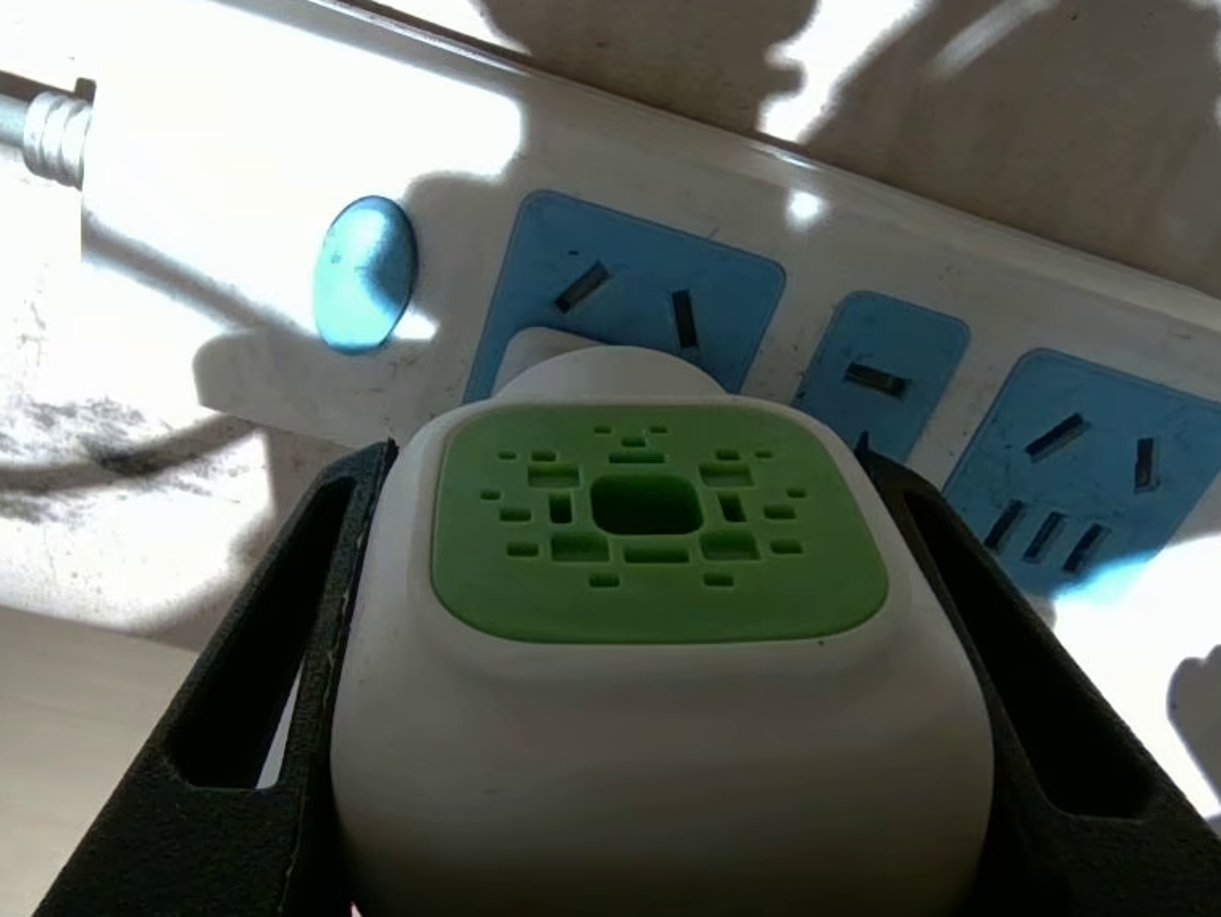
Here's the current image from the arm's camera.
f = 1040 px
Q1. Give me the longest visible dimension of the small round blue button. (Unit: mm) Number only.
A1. 21

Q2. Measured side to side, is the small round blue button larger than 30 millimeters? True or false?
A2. False.

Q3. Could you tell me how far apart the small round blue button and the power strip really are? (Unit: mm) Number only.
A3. 70

